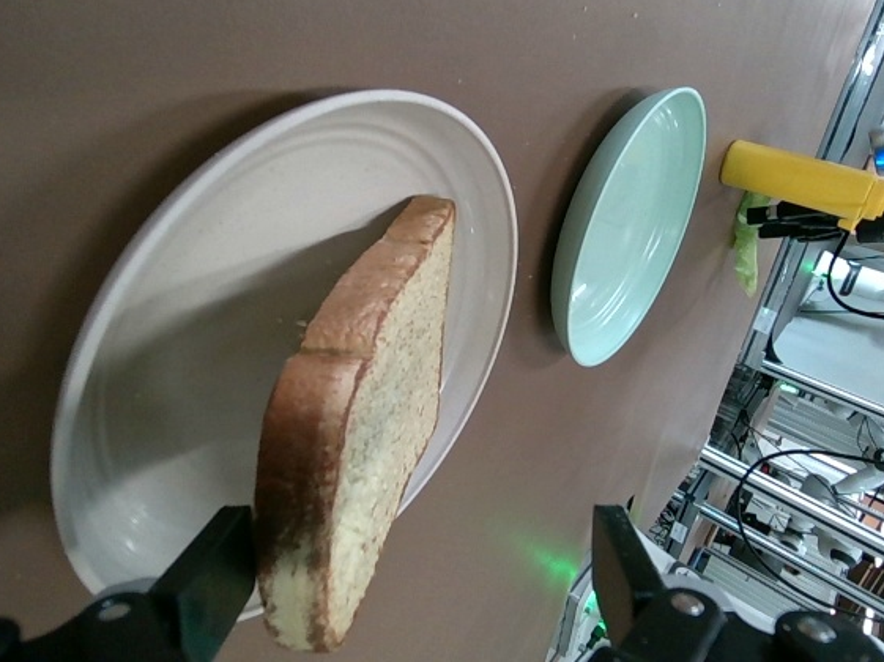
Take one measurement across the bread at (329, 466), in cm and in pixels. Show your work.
Real span: about 14.8 cm
Edge pixels: (265, 620), (441, 200)
Span in the image = sqrt((441 - 265)^2 + (620 - 200)^2) = 455 px
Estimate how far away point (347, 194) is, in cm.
21.4
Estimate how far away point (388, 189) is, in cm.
22.9
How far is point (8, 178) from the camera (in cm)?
13.6
